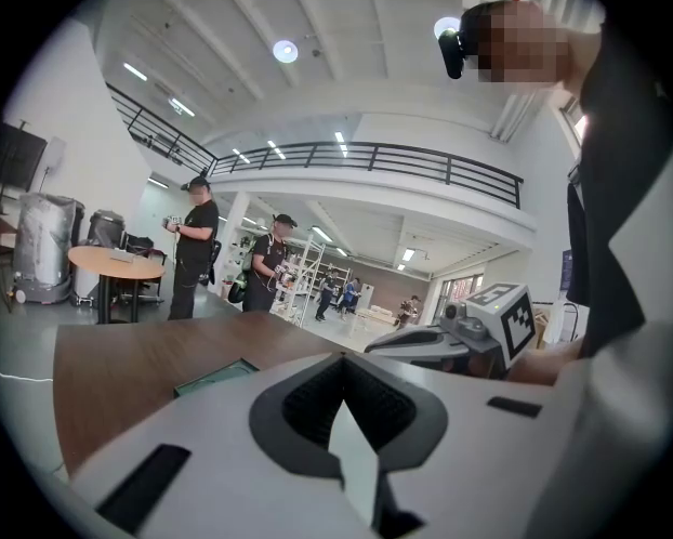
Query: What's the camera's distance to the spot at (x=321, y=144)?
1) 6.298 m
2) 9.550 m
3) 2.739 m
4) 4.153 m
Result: 3
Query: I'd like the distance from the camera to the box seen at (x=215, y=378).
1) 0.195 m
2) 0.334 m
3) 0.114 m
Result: 2
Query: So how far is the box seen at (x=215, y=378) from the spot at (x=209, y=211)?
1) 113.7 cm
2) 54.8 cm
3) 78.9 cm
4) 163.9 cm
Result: 4
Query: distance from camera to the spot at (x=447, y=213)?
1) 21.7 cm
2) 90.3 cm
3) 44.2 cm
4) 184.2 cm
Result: 4
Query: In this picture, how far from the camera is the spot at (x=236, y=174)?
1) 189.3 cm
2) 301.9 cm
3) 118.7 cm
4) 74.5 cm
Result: 2
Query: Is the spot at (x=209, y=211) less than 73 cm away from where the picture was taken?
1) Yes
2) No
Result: 2
